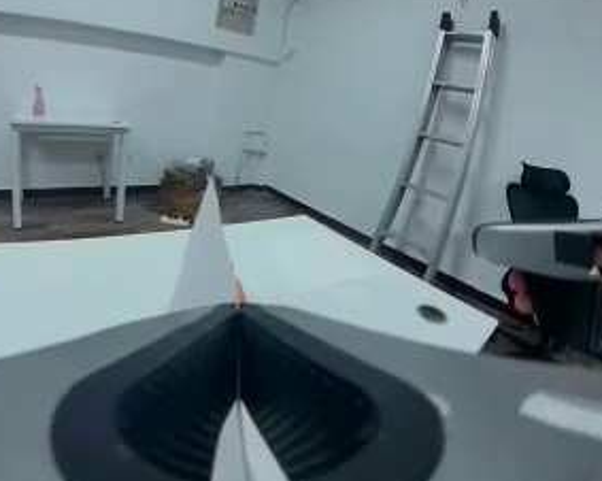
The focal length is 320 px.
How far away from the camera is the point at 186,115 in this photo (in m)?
2.335

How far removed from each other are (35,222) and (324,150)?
2193 mm

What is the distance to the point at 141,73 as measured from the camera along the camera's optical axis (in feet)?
6.284

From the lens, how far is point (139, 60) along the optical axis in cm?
185.4

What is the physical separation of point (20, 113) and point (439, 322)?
232.1 centimetres

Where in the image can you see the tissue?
(207,258)

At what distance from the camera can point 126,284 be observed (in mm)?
489

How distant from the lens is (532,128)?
1632 mm

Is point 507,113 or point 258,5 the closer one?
point 507,113

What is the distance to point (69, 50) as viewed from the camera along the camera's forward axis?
1.487 metres

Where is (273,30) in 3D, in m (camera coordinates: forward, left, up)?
(2.417, 0.186, 1.824)

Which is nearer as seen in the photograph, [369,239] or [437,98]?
[437,98]

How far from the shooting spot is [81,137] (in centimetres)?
157.0

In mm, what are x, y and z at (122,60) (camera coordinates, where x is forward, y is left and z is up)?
(1771, 1241, 1227)

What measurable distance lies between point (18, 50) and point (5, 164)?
796mm

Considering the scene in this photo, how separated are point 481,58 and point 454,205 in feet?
2.789

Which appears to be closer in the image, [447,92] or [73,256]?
[73,256]

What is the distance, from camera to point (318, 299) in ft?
1.952
